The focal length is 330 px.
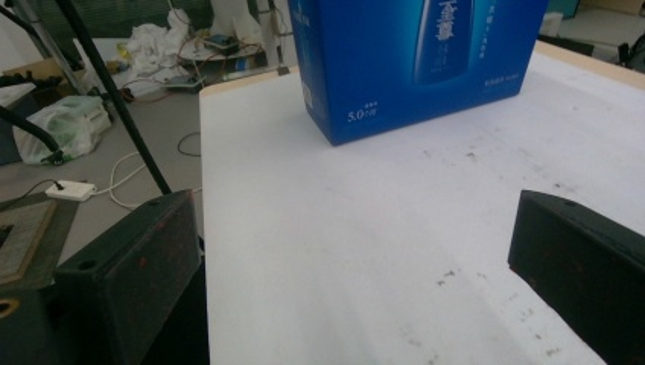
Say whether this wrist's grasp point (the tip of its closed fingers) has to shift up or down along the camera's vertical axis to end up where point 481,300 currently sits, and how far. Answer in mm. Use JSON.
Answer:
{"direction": "down", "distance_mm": 72}

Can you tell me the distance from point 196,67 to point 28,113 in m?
1.074

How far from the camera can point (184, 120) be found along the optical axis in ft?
6.556

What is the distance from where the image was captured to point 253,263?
276 mm

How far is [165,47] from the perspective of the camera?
8.014 feet

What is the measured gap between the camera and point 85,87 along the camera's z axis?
2.349 metres

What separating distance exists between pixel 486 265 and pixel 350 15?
23.9 cm

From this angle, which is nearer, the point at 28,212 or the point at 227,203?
the point at 227,203

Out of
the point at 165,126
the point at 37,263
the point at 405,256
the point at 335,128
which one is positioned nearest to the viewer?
the point at 405,256

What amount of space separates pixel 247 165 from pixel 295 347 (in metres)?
0.225

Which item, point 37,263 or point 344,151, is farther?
point 37,263

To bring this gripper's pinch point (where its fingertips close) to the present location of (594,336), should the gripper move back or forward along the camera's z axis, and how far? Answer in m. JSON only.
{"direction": "back", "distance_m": 0.040}

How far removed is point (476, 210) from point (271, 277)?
179mm

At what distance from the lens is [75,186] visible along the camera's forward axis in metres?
1.594

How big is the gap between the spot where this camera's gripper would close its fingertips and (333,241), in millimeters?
173

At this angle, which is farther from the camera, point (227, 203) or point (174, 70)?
point (174, 70)

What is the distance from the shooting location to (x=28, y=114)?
202.2cm

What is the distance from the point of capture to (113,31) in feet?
7.905

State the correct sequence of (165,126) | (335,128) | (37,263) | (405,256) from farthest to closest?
(165,126)
(37,263)
(335,128)
(405,256)

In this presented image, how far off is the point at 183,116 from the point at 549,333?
7.089 ft

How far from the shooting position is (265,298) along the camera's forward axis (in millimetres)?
248

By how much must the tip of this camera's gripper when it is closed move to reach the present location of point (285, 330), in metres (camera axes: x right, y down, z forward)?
(-0.034, 0.095, 0.113)

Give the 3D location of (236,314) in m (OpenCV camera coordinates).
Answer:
(-0.063, 0.097, 0.243)

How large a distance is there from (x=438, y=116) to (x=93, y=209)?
1.567 m

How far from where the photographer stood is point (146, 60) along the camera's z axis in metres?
2.448

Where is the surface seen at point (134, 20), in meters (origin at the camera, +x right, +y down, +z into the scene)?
(-1.374, -1.187, 2.409)

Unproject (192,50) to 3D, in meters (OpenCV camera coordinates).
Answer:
(-0.963, -0.976, 2.449)
